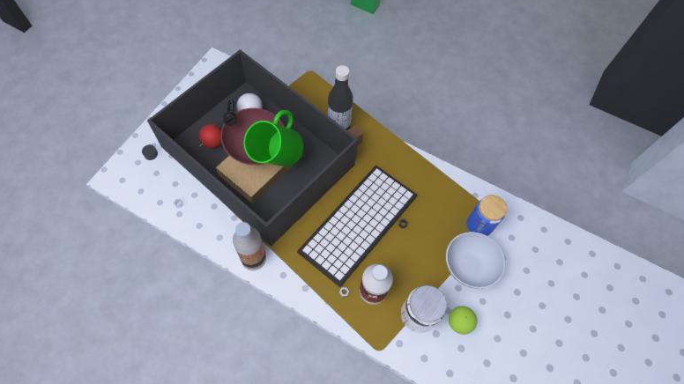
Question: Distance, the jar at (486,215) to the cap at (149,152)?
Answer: 827 mm

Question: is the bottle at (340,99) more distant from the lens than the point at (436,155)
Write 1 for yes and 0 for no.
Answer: 0

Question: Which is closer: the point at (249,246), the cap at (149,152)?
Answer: the point at (249,246)

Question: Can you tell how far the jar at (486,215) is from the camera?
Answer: 1077 mm

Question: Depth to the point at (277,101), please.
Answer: 1293 mm

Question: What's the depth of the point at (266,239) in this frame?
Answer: 1116 mm

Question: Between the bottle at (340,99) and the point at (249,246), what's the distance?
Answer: 406 mm

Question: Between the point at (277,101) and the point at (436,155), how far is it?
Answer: 1060 mm

